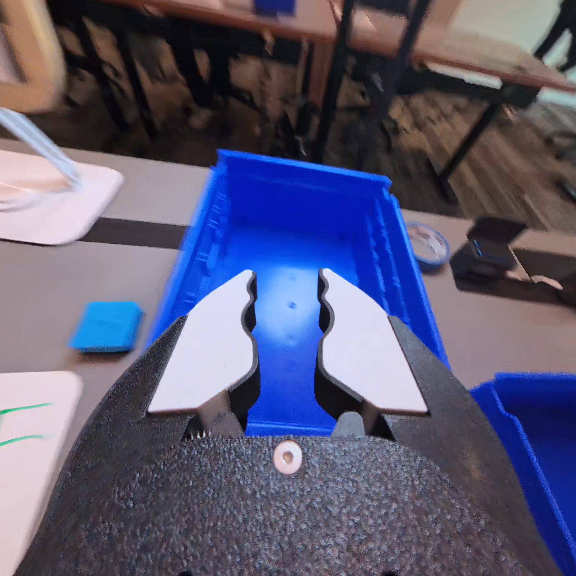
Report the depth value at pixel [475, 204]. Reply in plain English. Roughly 184cm from the viewpoint.
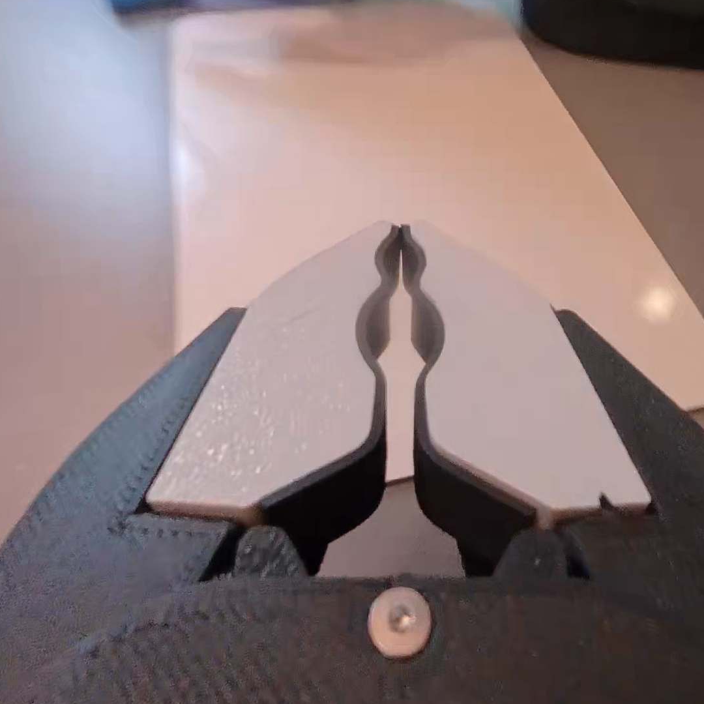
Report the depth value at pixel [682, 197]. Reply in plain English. Roughly 26cm from the viewpoint.
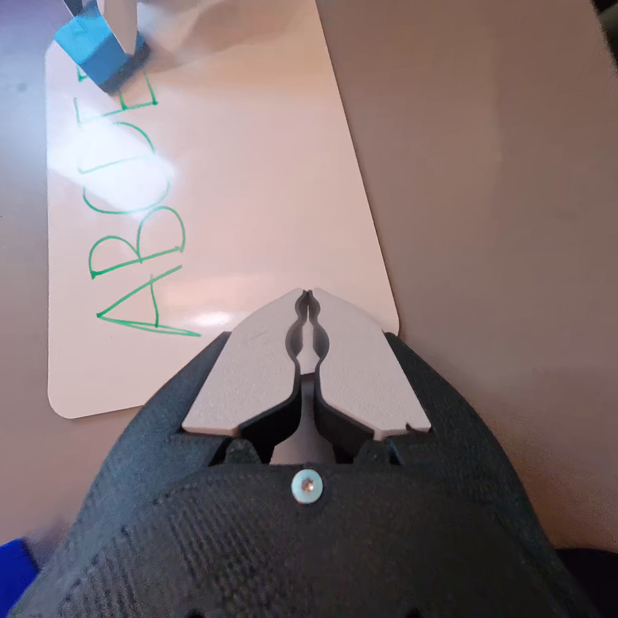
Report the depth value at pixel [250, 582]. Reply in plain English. Roughly 4cm from the viewpoint.
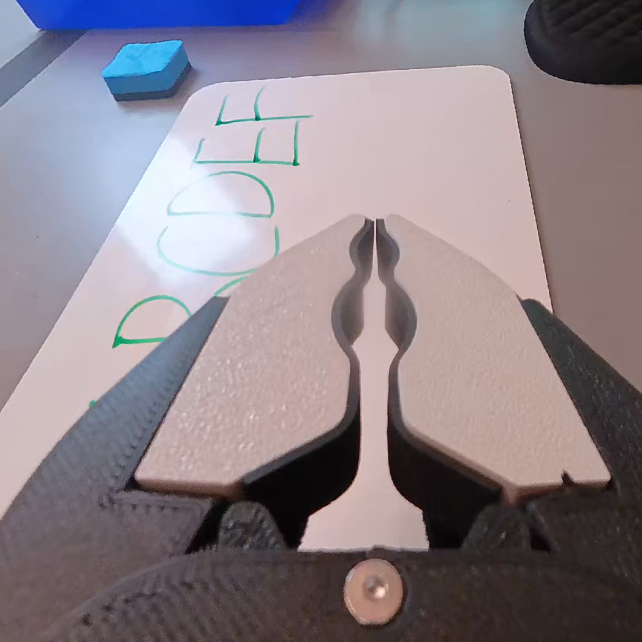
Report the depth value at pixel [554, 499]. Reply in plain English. Roughly 6cm from the viewpoint.
